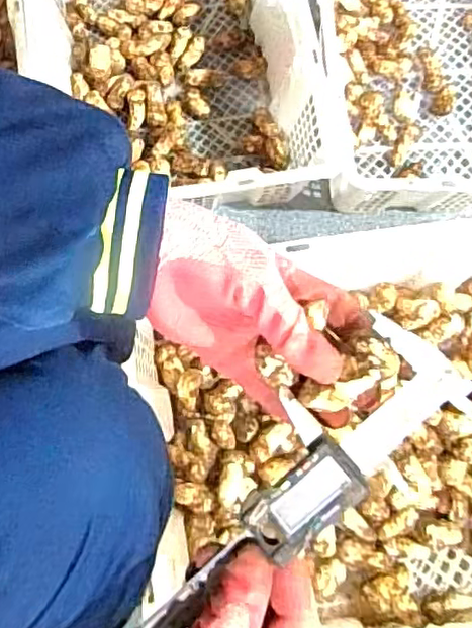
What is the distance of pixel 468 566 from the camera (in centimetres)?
63.9

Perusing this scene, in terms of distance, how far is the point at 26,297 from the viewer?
0.284m

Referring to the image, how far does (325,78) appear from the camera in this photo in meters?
0.752

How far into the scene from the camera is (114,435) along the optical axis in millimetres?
344

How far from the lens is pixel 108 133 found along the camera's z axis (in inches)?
11.42

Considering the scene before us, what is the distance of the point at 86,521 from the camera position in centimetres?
32.3

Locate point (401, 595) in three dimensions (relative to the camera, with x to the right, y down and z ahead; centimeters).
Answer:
(14.2, 24.4, 61.0)

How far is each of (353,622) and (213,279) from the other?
0.435 m

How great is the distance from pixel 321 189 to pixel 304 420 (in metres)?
0.566

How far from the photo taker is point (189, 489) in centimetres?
58.0

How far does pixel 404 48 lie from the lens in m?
0.876

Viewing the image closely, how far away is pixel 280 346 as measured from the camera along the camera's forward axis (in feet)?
1.019

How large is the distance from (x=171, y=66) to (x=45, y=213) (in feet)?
2.221

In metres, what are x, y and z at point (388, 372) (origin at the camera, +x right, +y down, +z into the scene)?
(0.069, 0.024, 0.305)

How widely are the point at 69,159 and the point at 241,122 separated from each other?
0.626m

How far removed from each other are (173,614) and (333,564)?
0.302 metres

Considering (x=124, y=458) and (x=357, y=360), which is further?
(x=124, y=458)

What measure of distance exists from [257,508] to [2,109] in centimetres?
23.2

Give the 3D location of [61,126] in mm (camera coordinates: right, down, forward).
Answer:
(-85, -92, 277)
